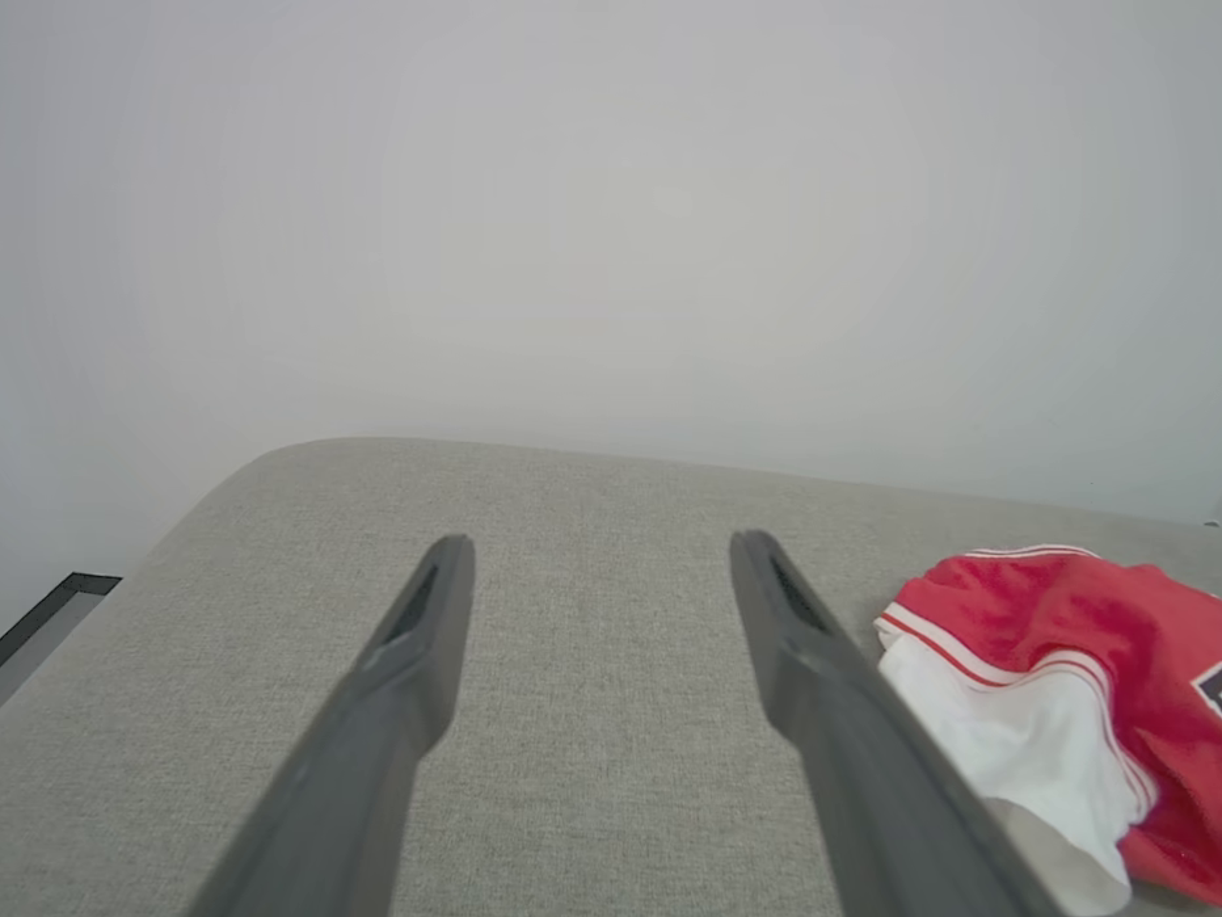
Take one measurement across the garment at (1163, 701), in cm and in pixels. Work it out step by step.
Real size ≈ 12.6 cm
Edges: (1158, 570), (1171, 886)
Size in the image = √((1171 − 1158)² + (886 − 570)²) = 316 px
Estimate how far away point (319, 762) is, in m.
0.064
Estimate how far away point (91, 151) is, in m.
0.519
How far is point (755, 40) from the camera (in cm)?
49.3
